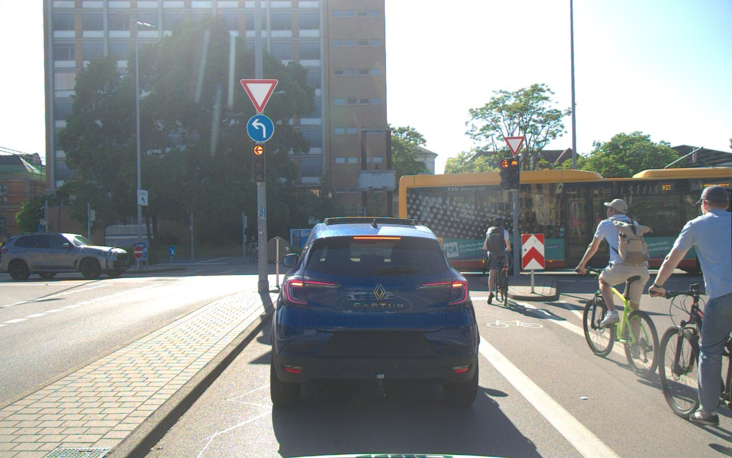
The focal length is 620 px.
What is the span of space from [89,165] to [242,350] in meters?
49.9

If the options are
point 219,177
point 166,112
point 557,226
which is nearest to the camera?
point 557,226

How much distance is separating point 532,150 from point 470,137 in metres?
7.25

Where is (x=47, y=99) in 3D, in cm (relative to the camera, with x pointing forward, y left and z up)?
(7758, 4095, 1509)

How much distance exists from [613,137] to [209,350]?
44.2 m

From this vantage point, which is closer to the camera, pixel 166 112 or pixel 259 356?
pixel 259 356

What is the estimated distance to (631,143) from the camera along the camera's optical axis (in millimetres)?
44377

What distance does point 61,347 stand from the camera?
26.6 ft

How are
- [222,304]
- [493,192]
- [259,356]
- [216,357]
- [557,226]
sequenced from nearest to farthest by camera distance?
[216,357], [259,356], [222,304], [557,226], [493,192]

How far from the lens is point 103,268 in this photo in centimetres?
2408

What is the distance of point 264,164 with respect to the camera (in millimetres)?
53497

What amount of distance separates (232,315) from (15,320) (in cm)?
456

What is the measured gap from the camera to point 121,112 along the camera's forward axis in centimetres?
4911

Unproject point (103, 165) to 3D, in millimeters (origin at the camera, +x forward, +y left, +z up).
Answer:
(49213, 21440, 4547)

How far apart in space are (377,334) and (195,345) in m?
3.38

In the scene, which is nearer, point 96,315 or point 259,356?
point 259,356

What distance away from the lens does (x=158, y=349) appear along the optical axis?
715 centimetres

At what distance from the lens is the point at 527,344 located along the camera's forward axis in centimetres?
819

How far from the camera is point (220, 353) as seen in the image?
6933mm

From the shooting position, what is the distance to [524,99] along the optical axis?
229 ft

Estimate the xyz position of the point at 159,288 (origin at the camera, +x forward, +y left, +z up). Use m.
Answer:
(17.38, 6.01, -1.70)

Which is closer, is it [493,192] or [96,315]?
[96,315]

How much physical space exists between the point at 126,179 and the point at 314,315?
47.3 m
